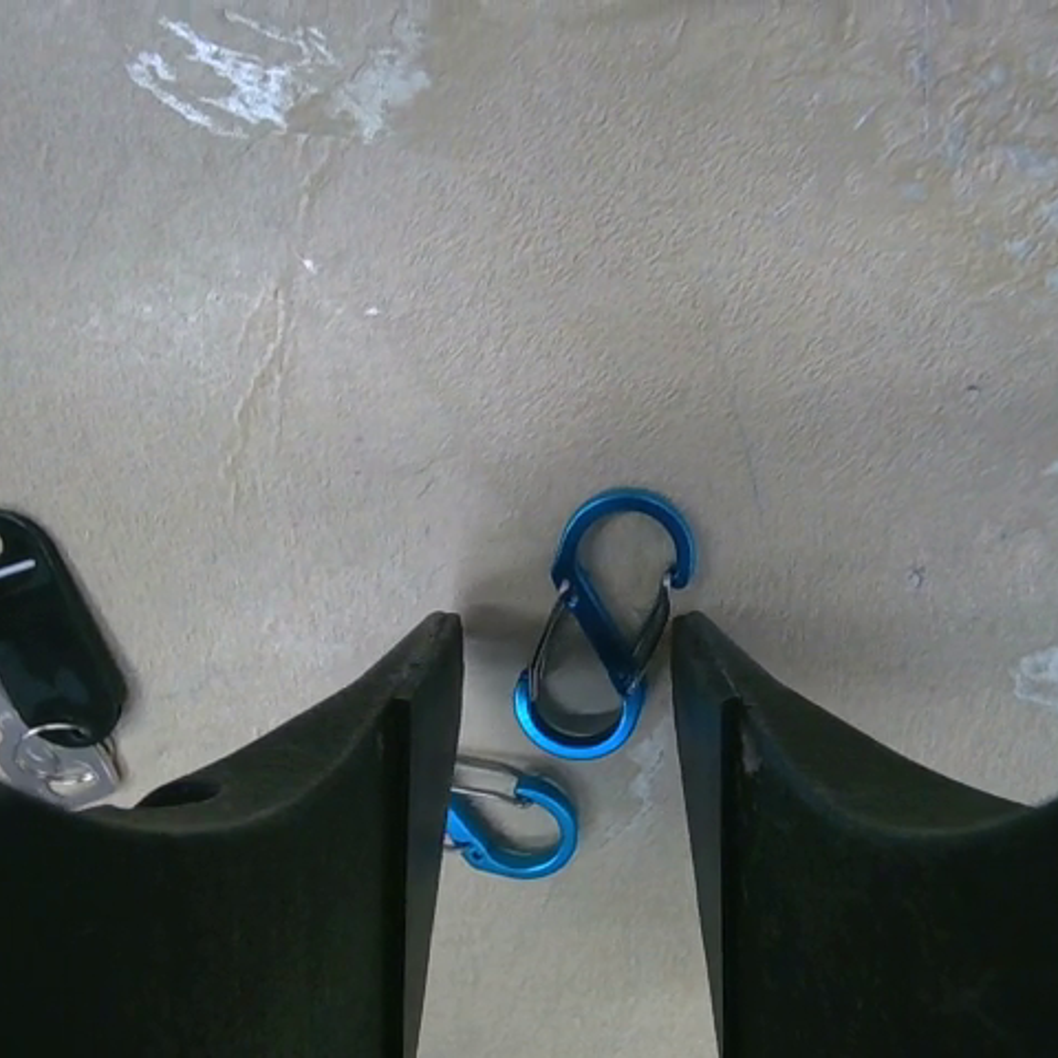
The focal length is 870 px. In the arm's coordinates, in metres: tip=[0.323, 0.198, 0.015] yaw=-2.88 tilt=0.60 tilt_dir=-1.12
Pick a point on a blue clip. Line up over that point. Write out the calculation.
Blue clip: pixel (624, 660)
Going straight down, the gripper lands at: (567, 626)
Gap right in the picture ≈ 0.010 m
Gap up in the picture ≈ -0.006 m
Picture right, in the arm's axes = (cos(yaw), sin(yaw)) = (cos(-2.88), sin(-2.88)) = (-0.966, -0.259)
Picture up, in the arm's axes = (-sin(yaw), cos(yaw)) = (0.259, -0.966)
Move = gap right × picture right + gap up × picture up = 0.010 × (-0.966, -0.259) + (-0.006) × (0.259, -0.966) = (-0.011, 0.003) m
Target = tip + move = (0.323, 0.198) + (-0.011, 0.003) = (0.312, 0.201) m
Length of the move = √((-0.011)² + 0.003²) = 0.011 m
Lined up to begin with (within 0.02 m)? 0.011 < 0.02, so yes
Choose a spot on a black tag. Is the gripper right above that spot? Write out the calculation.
Black tag: pixel (31, 618)
Going straight down, the gripper lands at: (567, 626)
Gap right in the picture ≈ -0.101 m
Gap up in the picture ≈ -0.003 m
Picture right, in the arm's axes = (cos(yaw), sin(yaw)) = (cos(-2.88), sin(-2.88)) = (-0.966, -0.259)
Picture up, in the arm's axes = (-sin(yaw), cos(yaw)) = (0.259, -0.966)
Move = gap right × picture right + gap up × picture up = -0.101 × (-0.966, -0.259) + (-0.003) × (0.259, -0.966) = (0.097, 0.029) m
Target = tip + move = (0.323, 0.198) + (0.097, 0.029) = (0.420, 0.227) m
Length of the move = √(0.097² + 0.029²) = 0.101 m
Lined up (within 0.02 m)? 0.101 ≥ 0.02, so no
